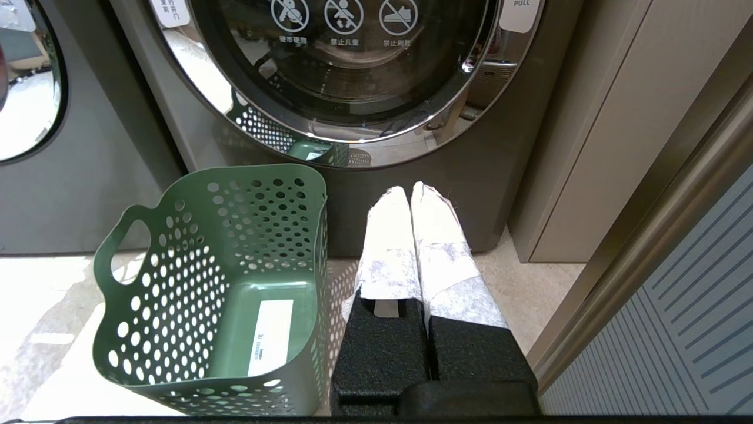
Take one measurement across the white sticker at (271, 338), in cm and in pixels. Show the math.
Physical size ≈ 7.2 cm
Endpoints: (254, 335), (288, 341)
Size in the image = sqrt((288 - 254)^2 + (341 - 335)^2) = 35 px
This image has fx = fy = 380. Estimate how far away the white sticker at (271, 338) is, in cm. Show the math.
Distance from the camera = focal length * physical size / size in the image = 380 * 7.2 / 35 = 78.2 cm
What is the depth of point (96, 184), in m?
0.761
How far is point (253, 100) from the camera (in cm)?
59.4
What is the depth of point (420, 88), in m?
0.596
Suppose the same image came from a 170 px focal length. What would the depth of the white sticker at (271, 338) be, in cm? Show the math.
Distance from the camera = focal length * physical size / size in the image = 170 * 7.2 / 35 = 35.0 cm
